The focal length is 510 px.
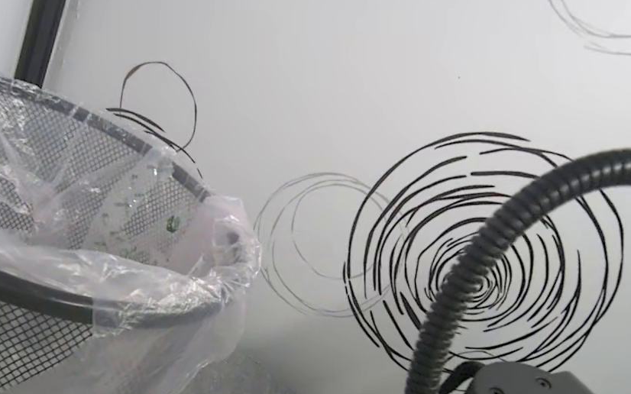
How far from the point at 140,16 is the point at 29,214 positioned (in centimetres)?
42.6

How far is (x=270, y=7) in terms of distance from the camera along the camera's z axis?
69.1 cm

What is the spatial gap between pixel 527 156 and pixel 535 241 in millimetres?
98

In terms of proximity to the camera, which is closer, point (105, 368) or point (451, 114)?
point (105, 368)

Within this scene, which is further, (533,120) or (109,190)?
(533,120)

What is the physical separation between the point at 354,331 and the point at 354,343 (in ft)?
0.059

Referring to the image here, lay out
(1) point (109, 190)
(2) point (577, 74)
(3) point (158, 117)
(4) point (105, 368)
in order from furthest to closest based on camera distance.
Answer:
(3) point (158, 117) > (2) point (577, 74) > (1) point (109, 190) > (4) point (105, 368)

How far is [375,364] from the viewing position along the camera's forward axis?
753mm

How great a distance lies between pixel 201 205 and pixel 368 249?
1.351 feet

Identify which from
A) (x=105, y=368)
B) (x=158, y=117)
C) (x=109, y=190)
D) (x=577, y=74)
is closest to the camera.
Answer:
(x=105, y=368)

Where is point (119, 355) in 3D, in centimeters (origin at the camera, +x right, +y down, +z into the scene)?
(-8.1, 6.1, 19.7)

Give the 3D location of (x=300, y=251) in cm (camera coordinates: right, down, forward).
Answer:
(-2.4, 7.5, 73.9)

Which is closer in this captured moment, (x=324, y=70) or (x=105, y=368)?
(x=105, y=368)

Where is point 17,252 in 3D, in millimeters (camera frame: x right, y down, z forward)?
(-105, 17, 164)

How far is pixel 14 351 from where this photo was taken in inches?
6.89

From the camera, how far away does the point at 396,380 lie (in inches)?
29.64

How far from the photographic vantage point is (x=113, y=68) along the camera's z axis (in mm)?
727

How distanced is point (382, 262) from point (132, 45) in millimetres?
441

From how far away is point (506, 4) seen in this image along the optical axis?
0.665 metres

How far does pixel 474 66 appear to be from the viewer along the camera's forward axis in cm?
67.8

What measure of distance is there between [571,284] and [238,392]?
430mm

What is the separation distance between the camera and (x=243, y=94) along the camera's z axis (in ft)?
2.335

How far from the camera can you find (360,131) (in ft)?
2.307
